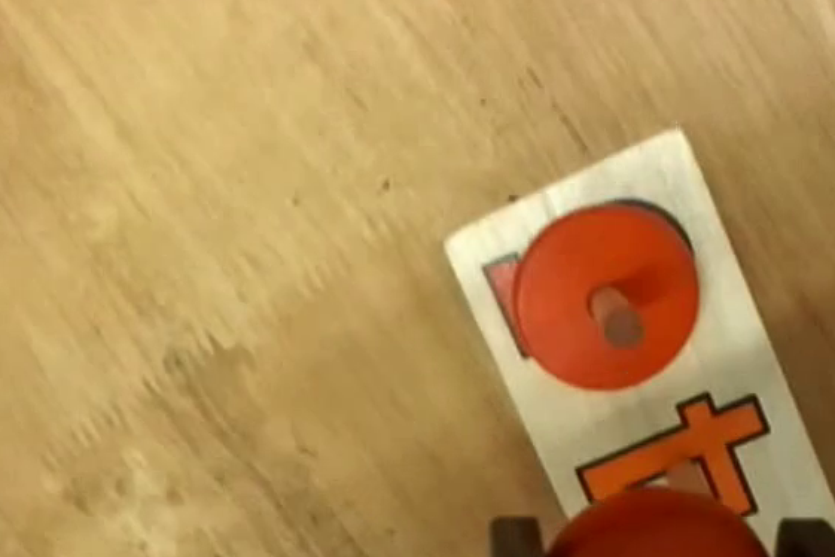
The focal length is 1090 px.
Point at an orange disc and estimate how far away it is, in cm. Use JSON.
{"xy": [610, 249], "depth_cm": 22.8}
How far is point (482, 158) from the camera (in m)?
0.232
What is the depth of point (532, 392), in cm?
24.2
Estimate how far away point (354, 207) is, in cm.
23.7
